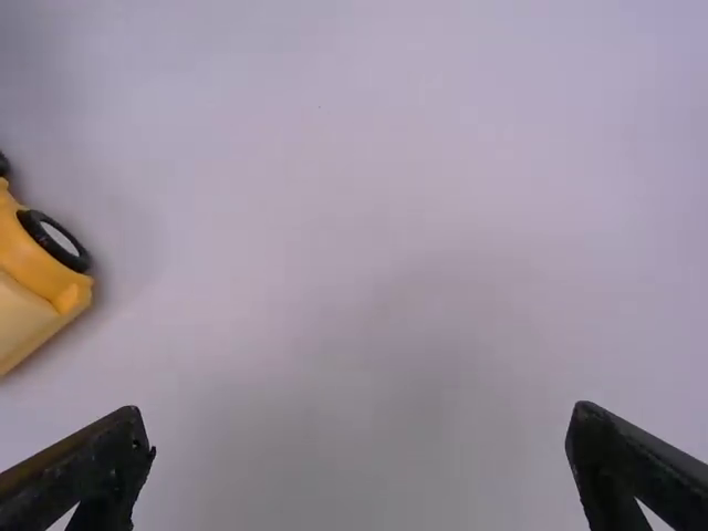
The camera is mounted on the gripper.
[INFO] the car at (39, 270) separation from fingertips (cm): 11.2
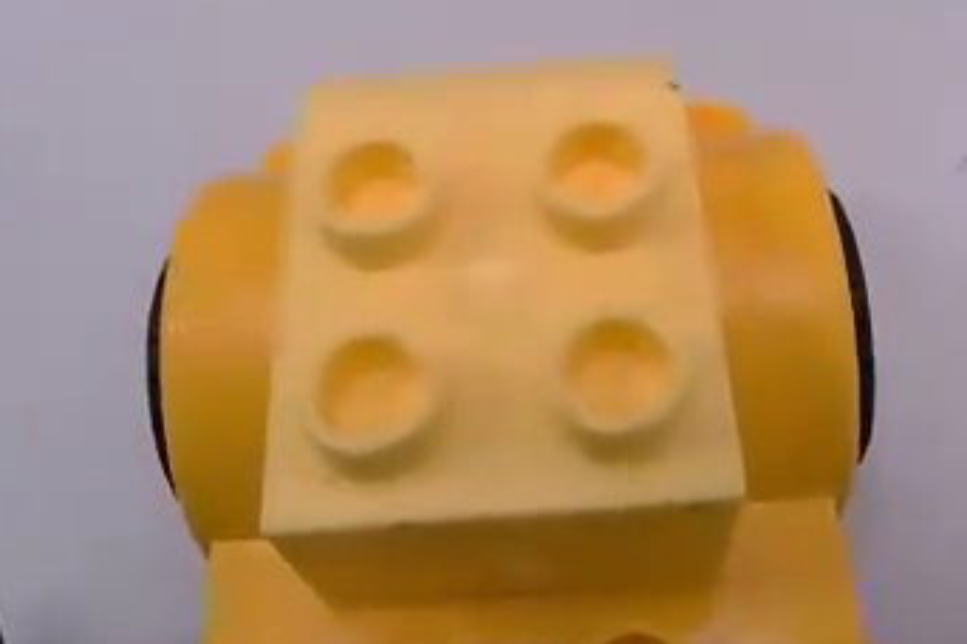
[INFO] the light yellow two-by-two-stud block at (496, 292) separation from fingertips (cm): 3.4
